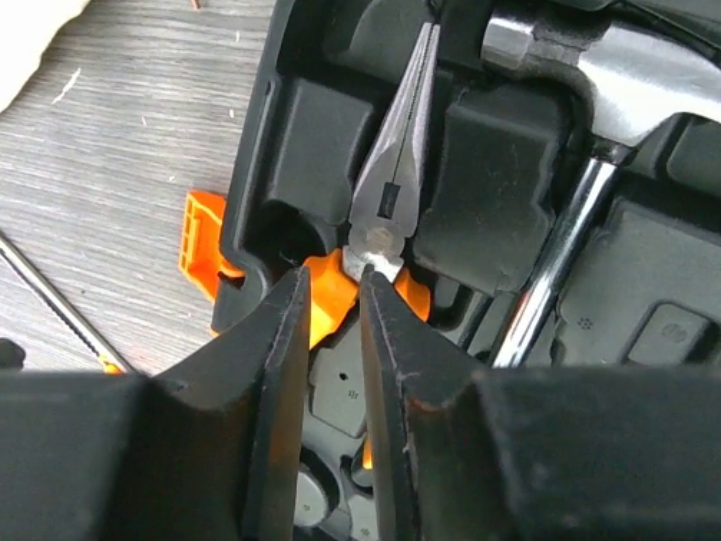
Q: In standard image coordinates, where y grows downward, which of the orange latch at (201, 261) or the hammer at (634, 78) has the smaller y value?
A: the hammer
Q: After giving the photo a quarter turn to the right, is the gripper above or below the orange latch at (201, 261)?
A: below
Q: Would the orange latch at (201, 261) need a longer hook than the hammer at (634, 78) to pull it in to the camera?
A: yes
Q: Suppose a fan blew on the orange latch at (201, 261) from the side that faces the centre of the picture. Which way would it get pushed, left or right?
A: left
